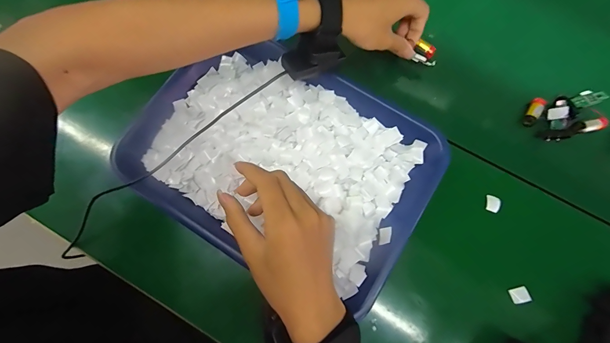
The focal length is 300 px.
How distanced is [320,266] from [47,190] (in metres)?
0.244

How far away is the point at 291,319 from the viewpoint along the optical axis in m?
0.233

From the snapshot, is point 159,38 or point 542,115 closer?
point 159,38

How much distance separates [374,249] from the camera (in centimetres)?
33.8

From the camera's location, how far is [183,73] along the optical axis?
0.368m

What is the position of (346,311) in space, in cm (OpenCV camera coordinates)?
(3.6, 12.3, 26.0)

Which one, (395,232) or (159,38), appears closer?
(159,38)

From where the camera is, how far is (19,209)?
0.803ft

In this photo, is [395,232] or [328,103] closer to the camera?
[395,232]

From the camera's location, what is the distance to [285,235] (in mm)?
218

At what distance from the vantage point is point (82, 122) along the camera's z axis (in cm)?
38.7

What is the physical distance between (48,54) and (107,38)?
4.0cm

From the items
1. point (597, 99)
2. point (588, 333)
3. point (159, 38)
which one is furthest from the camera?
point (597, 99)

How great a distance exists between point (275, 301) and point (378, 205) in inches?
6.99

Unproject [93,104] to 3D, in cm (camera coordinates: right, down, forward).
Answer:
(-27.2, -8.6, 38.2)

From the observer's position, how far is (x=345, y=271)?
33.2 cm

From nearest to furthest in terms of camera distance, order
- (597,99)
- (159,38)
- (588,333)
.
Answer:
1. (159,38)
2. (588,333)
3. (597,99)

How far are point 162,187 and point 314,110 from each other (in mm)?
209

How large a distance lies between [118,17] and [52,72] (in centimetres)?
6.3

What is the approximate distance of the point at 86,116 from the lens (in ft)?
1.262

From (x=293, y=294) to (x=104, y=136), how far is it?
35.8 cm

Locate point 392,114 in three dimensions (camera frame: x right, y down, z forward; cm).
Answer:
(10.8, -7.0, 36.4)

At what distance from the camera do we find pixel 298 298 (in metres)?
0.230
